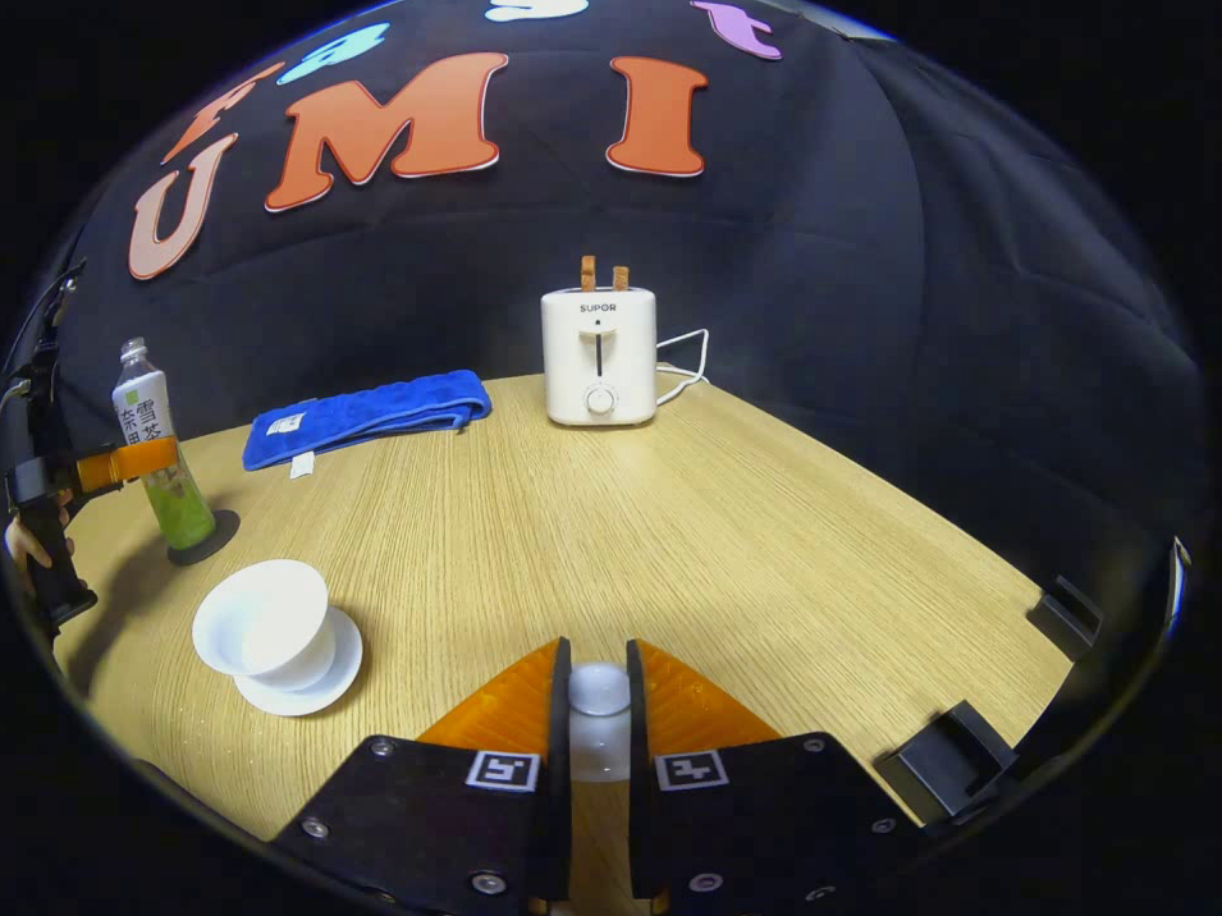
(1) With the camera looking straight north, which compass direction, west or east, leads from the white toaster located at (598, 321) toward the white teacup located at (262, 639)?
Solution: West
(2) When rendering a z-buffer whose values increase with distance from the camera, which has the smaller value, the white teacup located at (262, 639) or the white toaster located at (598, 321)?
Solution: The white teacup
(3) Suppose a robot labels objects in order along a horizontal pass, and the white toaster located at (598, 321) gets an earlier label than the white teacup located at (262, 639). Did it start at the left or right?
Solution: Right
